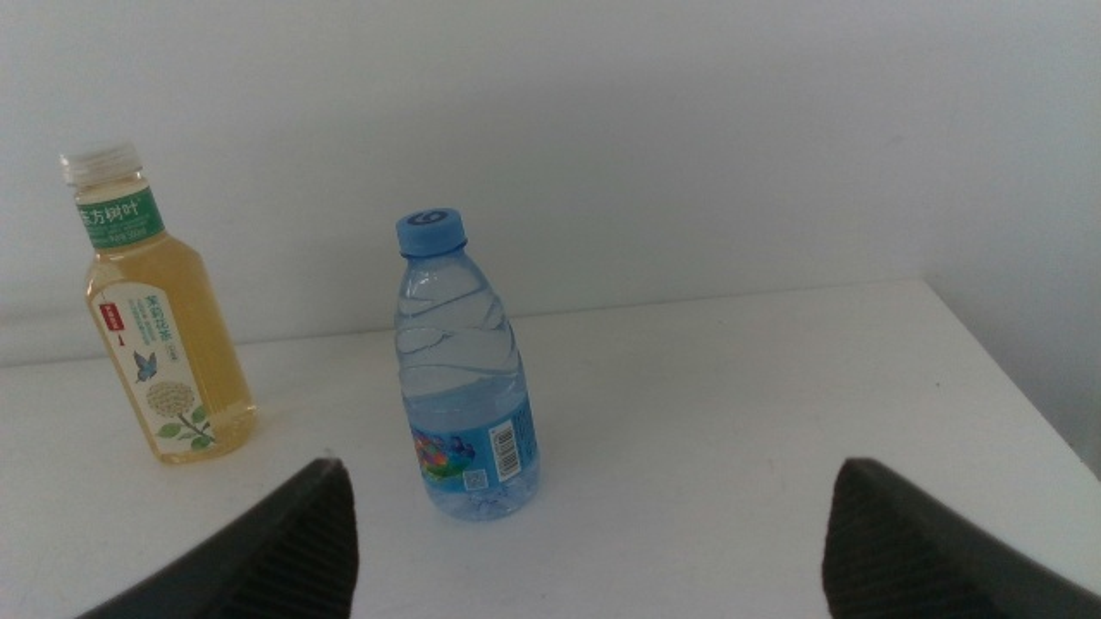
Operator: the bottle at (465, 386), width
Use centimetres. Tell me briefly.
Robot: Maybe 6.1 centimetres.
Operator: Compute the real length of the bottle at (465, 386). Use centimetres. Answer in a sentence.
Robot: It measures roughly 16.6 centimetres.
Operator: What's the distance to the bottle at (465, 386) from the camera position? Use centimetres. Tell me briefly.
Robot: Roughly 38.3 centimetres from the viewpoint.
